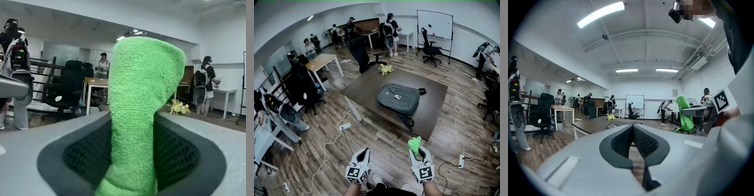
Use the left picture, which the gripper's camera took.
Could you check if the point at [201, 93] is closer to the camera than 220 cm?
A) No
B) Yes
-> A)
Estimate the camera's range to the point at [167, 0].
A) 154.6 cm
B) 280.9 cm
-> B)
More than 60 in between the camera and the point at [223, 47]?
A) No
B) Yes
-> B)
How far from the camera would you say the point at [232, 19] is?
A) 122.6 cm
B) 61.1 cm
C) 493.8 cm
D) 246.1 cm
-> D)
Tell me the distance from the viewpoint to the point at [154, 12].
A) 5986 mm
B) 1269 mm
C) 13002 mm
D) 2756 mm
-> D)
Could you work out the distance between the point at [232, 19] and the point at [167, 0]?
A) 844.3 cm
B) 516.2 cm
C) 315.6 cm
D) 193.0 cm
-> D)
